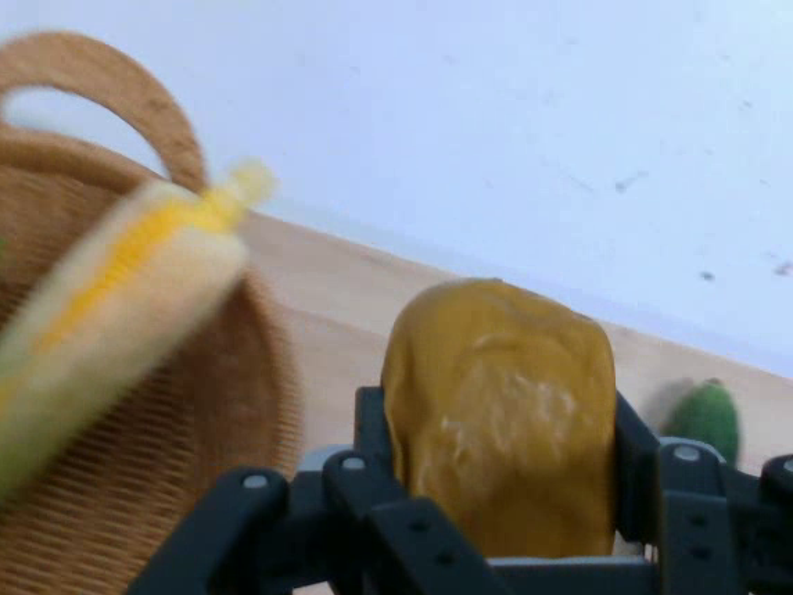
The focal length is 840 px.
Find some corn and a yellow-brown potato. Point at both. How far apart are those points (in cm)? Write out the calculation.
Corn: at (162, 260), depth ≈ 31.2 cm
Yellow-brown potato: at (498, 375), depth ≈ 16.4 cm
Difference in the image plane ≈ 10.5 cm
Depth difference = 31.2 − 16.4 = 14.8 cm
Straight-line distance = √(difference in the image plane² + depth difference²) = √(10.5² + 14.8²) = 18.1 cm
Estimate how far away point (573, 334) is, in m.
0.171
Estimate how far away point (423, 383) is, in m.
0.166
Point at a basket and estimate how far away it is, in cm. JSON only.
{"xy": [21, 585], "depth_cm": 37.2}
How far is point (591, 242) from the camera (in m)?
0.465
